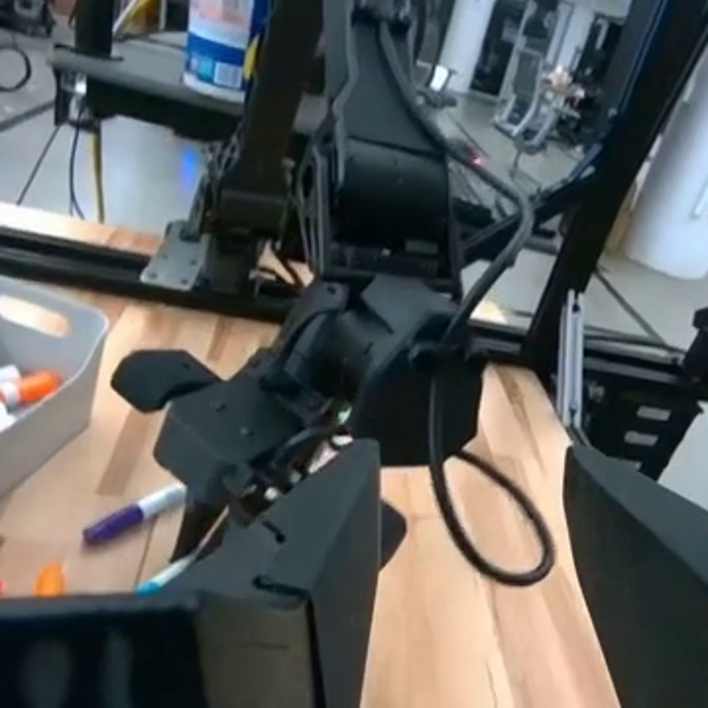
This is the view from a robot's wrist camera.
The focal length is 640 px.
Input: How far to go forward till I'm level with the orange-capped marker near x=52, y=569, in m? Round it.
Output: 0.20 metres
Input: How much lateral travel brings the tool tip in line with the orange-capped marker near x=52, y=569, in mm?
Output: left by 221 millimetres
